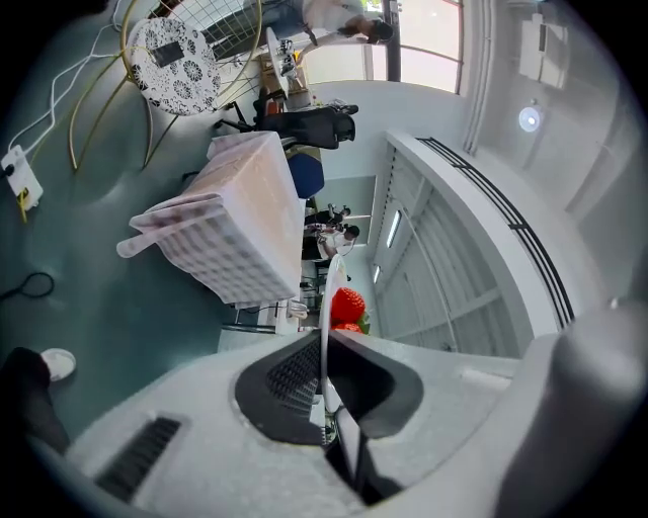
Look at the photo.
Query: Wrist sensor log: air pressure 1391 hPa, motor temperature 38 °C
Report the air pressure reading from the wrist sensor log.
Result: The air pressure reading is 1391 hPa.
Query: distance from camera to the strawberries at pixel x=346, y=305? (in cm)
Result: 13.2
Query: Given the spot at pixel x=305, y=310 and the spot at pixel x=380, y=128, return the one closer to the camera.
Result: spot at pixel x=305, y=310
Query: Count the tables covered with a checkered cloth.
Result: Just one
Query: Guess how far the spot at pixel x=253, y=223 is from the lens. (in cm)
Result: 42.6
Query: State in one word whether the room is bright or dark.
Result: Bright
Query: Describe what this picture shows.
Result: A sideways fisheye view from a gripper shows bright red strawberries near its jaws, with a checkered cloth-covered table, chairs and people in a room with a green floor.
